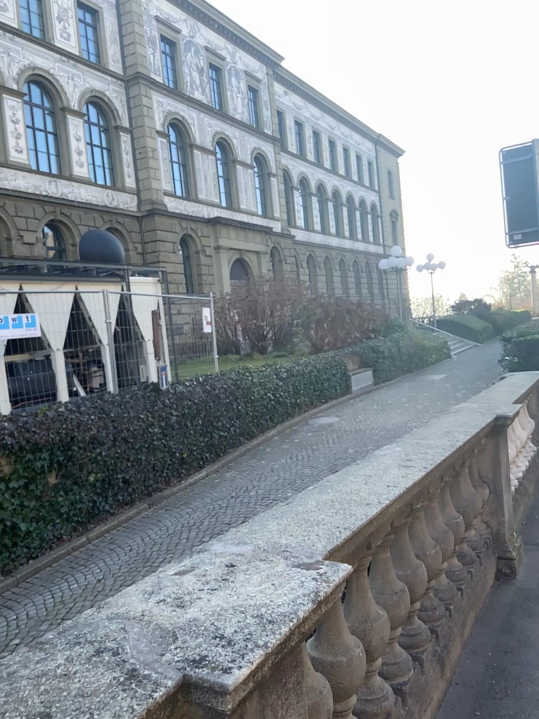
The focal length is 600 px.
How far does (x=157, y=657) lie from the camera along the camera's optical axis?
1003 mm

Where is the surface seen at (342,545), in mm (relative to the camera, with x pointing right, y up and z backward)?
(217, -566, -1761)

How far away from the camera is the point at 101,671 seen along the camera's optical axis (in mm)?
962

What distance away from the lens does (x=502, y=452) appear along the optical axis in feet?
12.8

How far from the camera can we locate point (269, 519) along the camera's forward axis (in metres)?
1.68

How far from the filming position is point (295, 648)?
131cm

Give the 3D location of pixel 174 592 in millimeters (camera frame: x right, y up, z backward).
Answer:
(-194, -495, -1235)

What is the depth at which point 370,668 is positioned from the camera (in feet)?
6.88

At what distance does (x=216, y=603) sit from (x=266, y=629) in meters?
0.14

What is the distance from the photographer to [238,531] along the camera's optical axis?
5.33ft

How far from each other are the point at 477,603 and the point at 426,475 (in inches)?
59.0

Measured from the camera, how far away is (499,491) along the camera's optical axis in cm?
386

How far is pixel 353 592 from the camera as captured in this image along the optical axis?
2045 millimetres

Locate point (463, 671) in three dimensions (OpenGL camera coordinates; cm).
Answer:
(91, -149, -280)
